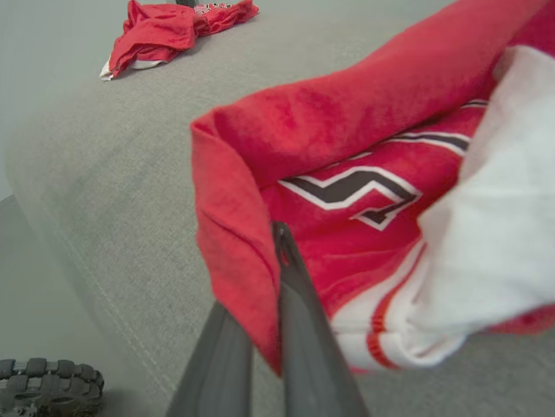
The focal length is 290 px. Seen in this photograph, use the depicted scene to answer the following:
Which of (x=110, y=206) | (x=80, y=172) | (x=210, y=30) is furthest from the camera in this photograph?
(x=210, y=30)

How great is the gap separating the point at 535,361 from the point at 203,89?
1.036 ft

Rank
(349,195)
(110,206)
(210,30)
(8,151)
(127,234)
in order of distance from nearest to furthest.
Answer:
(349,195), (127,234), (110,206), (8,151), (210,30)

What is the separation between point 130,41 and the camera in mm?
356

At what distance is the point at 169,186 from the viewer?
216 mm

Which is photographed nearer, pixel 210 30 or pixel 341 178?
pixel 341 178

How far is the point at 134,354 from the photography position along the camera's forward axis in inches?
6.14

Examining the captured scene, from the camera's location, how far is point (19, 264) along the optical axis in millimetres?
617

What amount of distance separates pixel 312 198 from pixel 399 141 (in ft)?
0.130

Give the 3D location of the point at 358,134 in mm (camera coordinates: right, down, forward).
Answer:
(29, -27, 105)

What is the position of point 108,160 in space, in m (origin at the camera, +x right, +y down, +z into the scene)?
(-0.159, -0.045, 0.257)

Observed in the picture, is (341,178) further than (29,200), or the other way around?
(29,200)

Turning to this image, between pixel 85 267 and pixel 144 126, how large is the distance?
0.482 feet

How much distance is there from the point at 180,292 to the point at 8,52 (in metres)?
0.807

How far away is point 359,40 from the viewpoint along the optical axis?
0.322 m

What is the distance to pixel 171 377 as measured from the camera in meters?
0.144

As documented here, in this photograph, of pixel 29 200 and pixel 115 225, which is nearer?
pixel 115 225

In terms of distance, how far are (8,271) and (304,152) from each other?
32.68 inches

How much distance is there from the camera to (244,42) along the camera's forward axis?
37.2 cm

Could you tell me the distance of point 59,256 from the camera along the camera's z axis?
0.727ft

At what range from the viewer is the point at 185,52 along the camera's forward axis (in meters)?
0.382

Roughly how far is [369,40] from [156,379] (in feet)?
1.202

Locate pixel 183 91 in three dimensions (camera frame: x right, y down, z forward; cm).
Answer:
(-10.2, -12.8, 30.3)
